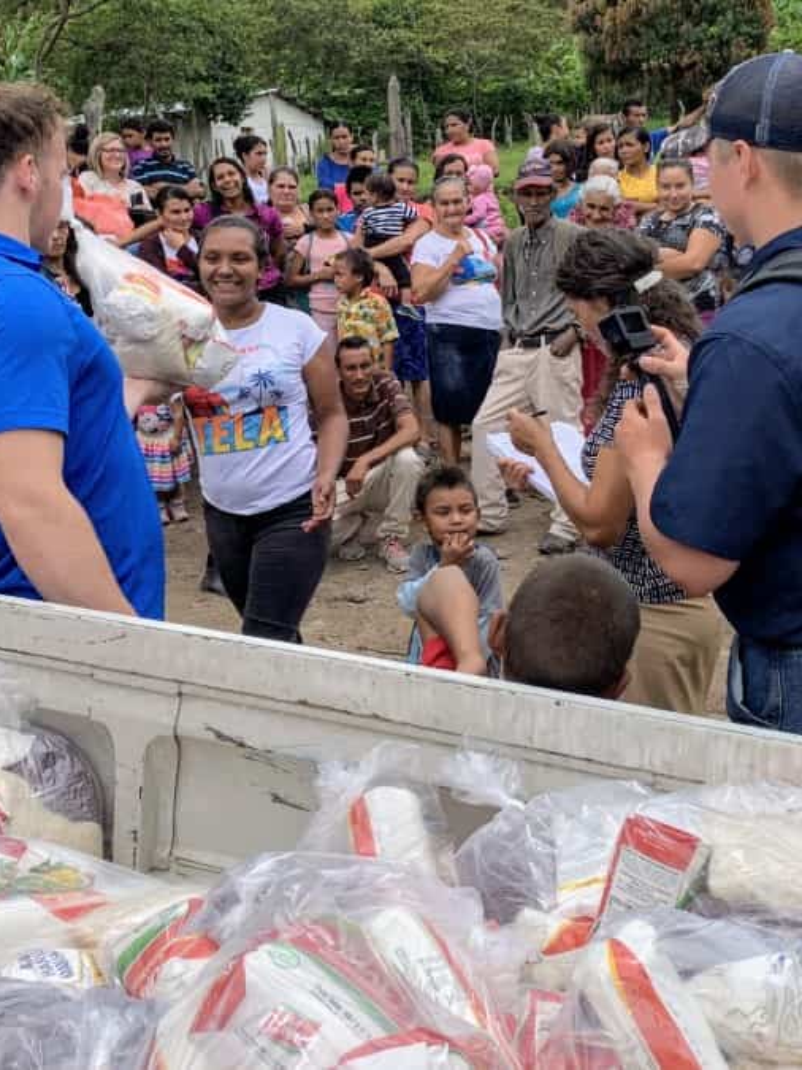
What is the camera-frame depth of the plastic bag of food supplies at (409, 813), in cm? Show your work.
Edges: (324, 763), (507, 805)
Real size parallel to the image plane ≈ 27.4 cm
Apparent size = √((507 − 324)² + (805 − 763)²) = 188 px
Focal length ≈ 1660 px
Depth = focal length × real size ÷ apparent size = 1660 × 27.4 ÷ 188 = 241.9 cm
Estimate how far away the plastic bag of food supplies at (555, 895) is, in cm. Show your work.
Edges: (621, 781), (529, 979)
Real size parallel to the image plane ≈ 30.3 cm
Apparent size = √((621 − 529)² + (979 − 781)²) = 218 px
Depth = focal length × real size ÷ apparent size = 1660 × 30.3 ÷ 218 = 230.7 cm
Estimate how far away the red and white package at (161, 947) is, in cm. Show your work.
Edges: (108, 961), (203, 902)
Real size parallel to the image plane ≈ 14.5 cm
Apparent size = √((203 − 108)² + (961 − 902)²) = 112 px
Depth = focal length × real size ÷ apparent size = 1660 × 14.5 ÷ 112 = 214.9 cm
